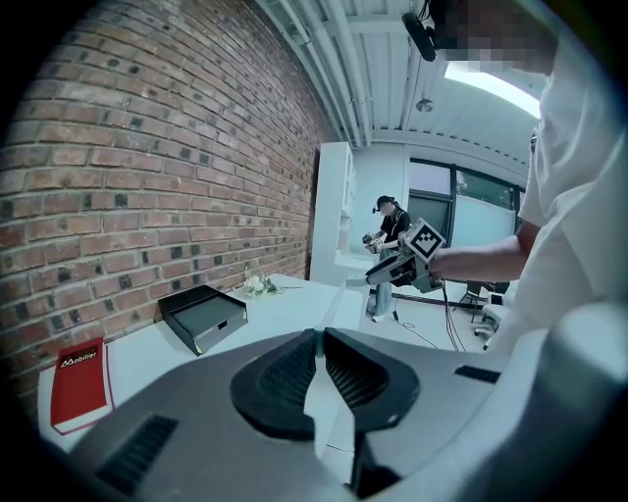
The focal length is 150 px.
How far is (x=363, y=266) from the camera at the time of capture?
4.493ft

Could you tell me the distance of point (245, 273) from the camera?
0.75m

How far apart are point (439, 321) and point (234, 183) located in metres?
2.71

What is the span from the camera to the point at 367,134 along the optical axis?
172.3 centimetres

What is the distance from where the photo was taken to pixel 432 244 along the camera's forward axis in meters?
0.26

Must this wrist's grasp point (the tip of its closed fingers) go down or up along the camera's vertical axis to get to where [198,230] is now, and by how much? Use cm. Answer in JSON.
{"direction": "up", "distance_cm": 14.1}

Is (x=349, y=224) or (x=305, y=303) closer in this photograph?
(x=305, y=303)

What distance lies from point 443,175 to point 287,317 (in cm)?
336.5

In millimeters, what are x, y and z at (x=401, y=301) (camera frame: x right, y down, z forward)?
(1470, 819, 2261)

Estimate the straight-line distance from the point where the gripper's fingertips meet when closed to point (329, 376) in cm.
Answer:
31.6

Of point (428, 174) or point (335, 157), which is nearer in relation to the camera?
point (335, 157)

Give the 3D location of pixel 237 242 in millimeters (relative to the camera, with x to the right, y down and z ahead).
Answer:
(-382, -54, 680)

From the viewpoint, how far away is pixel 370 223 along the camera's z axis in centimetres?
232.8

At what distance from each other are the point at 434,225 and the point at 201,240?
3162mm

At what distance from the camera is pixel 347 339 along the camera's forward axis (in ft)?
0.29

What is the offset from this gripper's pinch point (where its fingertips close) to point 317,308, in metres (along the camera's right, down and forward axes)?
(0.000, 0.182, 0.502)

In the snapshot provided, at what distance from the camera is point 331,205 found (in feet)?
4.25

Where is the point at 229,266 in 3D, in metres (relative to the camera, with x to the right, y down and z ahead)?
(-0.410, 0.060, 0.645)

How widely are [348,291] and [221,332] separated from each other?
65.0cm

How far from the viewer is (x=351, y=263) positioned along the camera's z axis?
1.45m

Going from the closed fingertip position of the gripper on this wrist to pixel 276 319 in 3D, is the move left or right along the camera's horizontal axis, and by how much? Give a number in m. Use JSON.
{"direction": "left", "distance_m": 0.152}

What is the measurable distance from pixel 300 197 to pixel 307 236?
0.40 meters

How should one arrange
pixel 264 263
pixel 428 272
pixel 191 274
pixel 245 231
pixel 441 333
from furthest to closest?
pixel 441 333
pixel 264 263
pixel 245 231
pixel 191 274
pixel 428 272

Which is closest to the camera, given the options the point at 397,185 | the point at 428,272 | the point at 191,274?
the point at 428,272

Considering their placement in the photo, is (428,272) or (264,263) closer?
(428,272)

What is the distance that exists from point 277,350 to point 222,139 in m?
0.76

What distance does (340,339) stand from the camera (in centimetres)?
8.7
